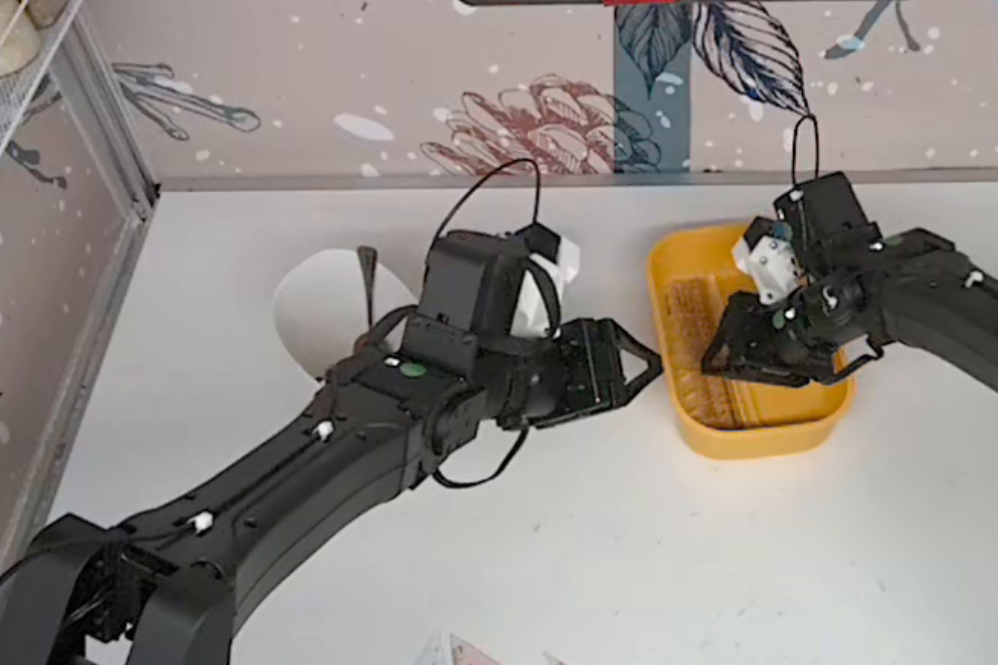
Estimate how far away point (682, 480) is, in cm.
100.5
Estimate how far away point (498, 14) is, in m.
1.134
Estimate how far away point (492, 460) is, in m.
0.765
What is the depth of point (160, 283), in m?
1.171
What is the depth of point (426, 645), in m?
0.898
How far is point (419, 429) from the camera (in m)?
0.628
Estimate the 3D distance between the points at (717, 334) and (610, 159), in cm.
34.9
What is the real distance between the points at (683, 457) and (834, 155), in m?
0.438
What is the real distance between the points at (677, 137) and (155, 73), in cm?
56.6
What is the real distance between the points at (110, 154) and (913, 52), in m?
0.875
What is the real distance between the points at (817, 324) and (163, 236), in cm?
74.1
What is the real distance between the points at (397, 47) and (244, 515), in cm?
70.7
